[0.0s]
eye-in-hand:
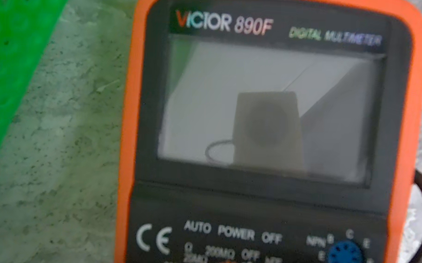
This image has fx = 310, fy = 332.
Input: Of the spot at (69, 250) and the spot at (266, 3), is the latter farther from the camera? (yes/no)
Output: No
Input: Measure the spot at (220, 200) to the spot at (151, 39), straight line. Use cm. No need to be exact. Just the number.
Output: 4
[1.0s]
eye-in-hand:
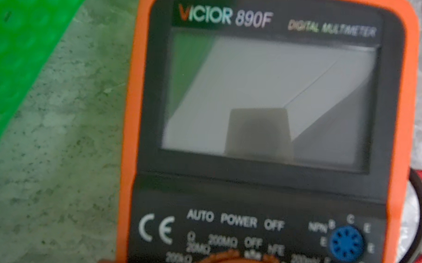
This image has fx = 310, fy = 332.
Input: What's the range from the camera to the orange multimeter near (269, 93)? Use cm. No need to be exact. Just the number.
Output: 8
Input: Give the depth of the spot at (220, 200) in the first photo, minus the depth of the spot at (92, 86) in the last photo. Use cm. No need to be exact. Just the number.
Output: -4
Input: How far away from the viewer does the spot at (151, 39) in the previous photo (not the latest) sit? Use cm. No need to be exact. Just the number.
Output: 9
